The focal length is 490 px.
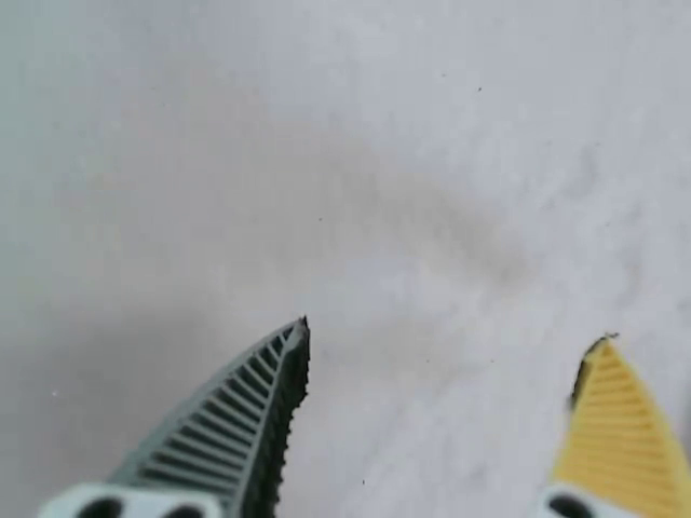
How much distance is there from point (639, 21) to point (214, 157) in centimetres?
14.2

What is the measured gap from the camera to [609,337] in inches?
6.01

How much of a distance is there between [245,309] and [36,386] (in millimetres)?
78

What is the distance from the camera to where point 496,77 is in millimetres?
155

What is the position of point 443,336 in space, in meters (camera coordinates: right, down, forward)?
(0.031, 0.024, 0.157)

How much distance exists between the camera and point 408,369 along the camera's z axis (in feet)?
0.52

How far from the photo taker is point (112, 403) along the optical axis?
16.5 centimetres

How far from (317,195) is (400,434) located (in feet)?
0.27

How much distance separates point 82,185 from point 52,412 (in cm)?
7.8

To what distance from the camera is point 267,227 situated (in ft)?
0.53

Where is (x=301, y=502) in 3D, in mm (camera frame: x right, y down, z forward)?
(-15, 79, 160)

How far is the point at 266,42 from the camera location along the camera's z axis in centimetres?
16.1

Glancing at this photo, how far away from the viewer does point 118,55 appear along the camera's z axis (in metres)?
0.17

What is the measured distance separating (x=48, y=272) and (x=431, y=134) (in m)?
0.14

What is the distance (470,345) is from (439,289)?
20 mm

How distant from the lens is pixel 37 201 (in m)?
0.17

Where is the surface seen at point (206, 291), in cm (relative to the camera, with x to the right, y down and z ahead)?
(-4.7, 1.0, 16.3)

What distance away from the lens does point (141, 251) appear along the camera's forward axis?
164 mm
